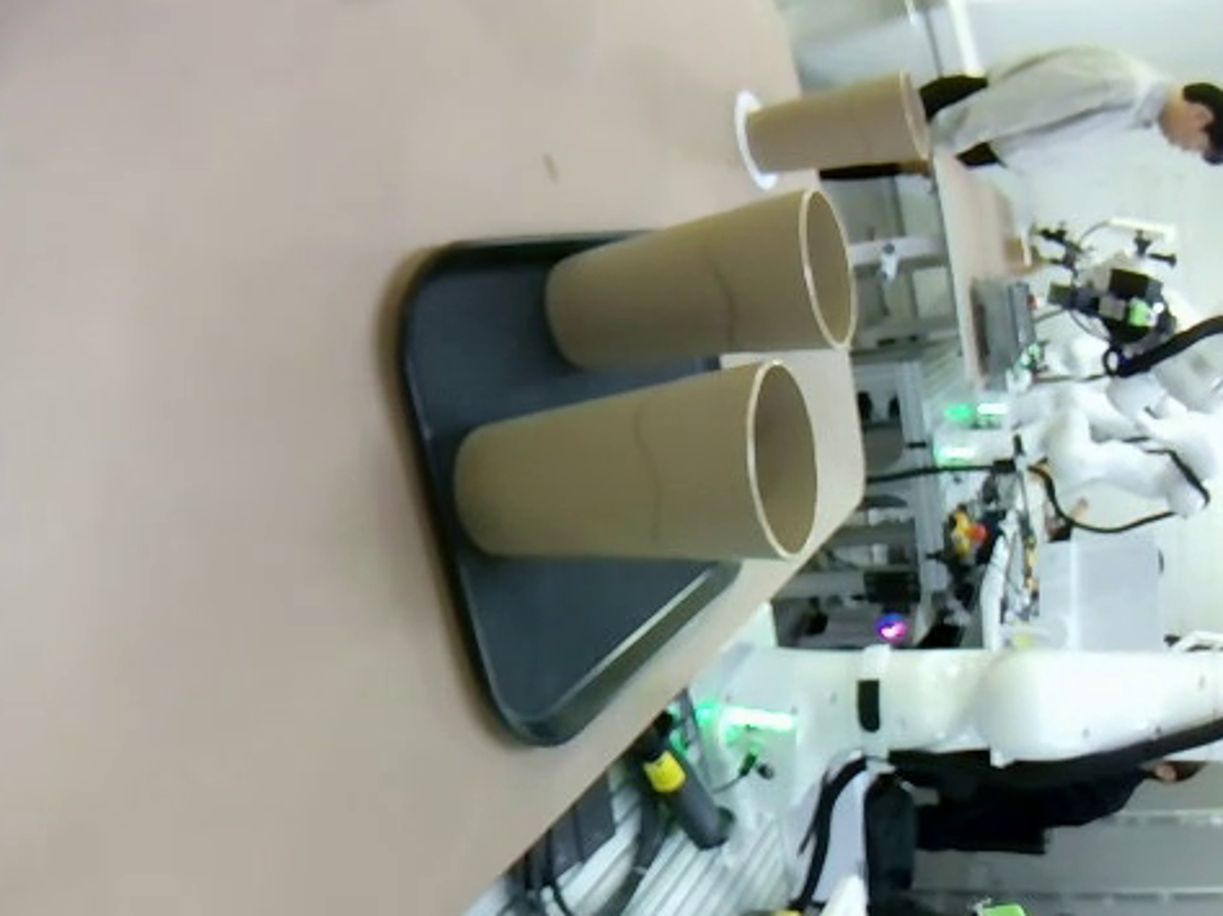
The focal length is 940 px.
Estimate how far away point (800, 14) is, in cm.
344.9
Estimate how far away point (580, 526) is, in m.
0.411
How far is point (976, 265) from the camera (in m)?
2.225
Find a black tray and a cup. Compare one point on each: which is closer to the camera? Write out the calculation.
Black tray: pixel (559, 630), depth ≈ 51.7 cm
Cup: pixel (756, 275), depth ≈ 44.2 cm
Compare the depths: 44.2 < 51.7
Closer: cup
